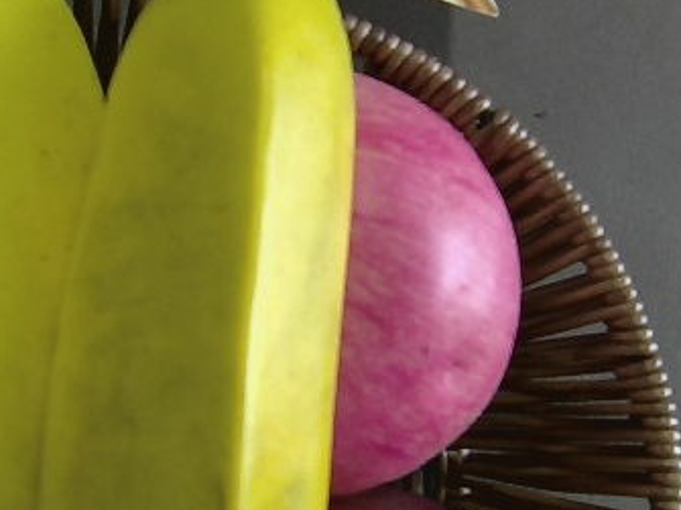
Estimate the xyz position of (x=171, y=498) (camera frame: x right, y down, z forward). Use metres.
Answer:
(-0.023, 0.033, 0.123)

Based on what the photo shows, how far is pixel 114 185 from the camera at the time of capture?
137 millimetres

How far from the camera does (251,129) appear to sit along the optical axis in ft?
0.428

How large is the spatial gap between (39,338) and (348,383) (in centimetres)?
5.3

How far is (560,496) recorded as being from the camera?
224mm

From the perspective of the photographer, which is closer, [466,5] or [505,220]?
[505,220]

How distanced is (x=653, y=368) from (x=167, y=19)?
0.425ft

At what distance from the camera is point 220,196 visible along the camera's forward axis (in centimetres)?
12.9

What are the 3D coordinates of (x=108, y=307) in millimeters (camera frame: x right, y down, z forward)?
(-33, 7, 132)

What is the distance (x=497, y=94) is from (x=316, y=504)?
0.150 m

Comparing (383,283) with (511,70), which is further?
(511,70)

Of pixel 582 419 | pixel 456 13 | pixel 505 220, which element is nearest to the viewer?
pixel 505 220

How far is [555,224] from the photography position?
21.4cm

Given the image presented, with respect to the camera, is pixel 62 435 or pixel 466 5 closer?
pixel 62 435

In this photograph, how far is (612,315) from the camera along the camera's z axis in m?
0.211

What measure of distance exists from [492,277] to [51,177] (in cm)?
7.9

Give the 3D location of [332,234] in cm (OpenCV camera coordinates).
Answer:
(-0.1, -0.3, 13.9)

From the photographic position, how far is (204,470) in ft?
0.401

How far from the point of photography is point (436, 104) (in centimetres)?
21.1

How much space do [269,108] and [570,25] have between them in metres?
0.150

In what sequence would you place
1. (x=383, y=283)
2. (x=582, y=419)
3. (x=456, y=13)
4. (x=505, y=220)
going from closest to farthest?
(x=383, y=283) < (x=505, y=220) < (x=582, y=419) < (x=456, y=13)

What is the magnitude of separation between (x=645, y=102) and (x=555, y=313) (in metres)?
0.074

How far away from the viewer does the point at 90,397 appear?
0.430 ft
